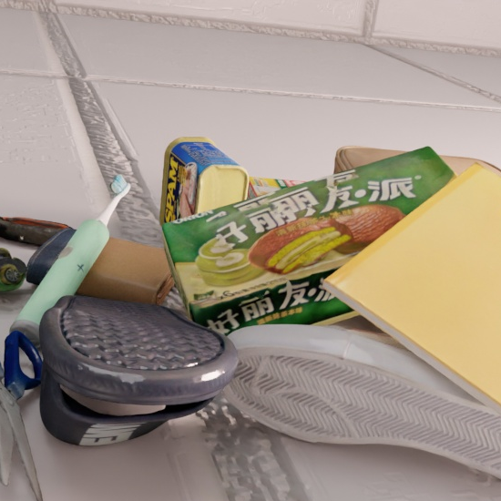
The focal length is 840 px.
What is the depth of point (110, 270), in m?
0.708
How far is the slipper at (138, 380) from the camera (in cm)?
52.8
